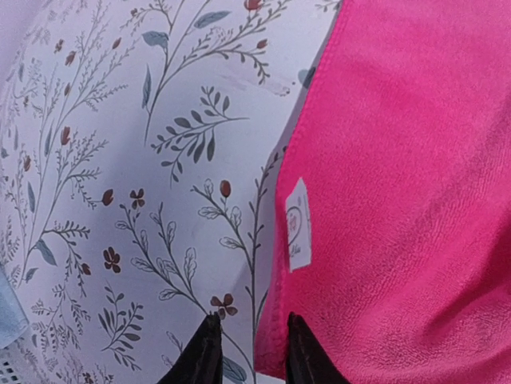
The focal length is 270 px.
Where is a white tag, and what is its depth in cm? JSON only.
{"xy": [297, 202], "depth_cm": 11.5}
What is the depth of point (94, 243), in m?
0.157
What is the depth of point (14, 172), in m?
0.207
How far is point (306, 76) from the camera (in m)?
0.117
